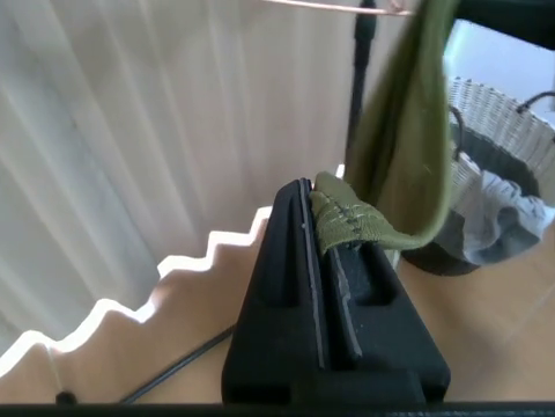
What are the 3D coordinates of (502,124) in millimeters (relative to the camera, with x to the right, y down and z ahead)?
(655, -246, 1098)

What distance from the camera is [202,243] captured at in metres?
1.229

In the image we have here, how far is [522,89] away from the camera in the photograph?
1.303 meters

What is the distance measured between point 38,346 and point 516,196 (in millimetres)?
1268

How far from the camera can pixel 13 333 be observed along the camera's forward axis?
1020 millimetres

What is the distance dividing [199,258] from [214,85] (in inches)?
22.80

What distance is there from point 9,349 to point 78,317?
0.587 ft

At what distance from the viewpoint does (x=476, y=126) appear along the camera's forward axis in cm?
116.6

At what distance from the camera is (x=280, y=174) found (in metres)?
1.272

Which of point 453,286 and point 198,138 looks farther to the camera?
point 453,286

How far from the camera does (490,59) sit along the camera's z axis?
1345 mm

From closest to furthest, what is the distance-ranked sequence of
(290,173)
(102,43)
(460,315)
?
(102,43)
(460,315)
(290,173)

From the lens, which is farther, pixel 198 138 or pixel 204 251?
pixel 204 251

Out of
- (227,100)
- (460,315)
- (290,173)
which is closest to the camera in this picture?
(227,100)

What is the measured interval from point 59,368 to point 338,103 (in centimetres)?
112.1

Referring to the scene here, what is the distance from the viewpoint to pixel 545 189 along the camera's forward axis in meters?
0.926

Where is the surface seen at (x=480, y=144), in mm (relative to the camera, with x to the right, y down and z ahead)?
(632, -201, 1178)

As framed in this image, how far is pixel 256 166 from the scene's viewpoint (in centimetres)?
117.8

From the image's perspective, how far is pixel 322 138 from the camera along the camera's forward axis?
1.284 m

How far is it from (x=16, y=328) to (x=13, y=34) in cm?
76.8

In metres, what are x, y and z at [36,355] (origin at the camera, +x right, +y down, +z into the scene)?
(-0.673, 0.408, 1.060)

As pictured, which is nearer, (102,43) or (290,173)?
(102,43)

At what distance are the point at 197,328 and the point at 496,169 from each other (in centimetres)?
101.7
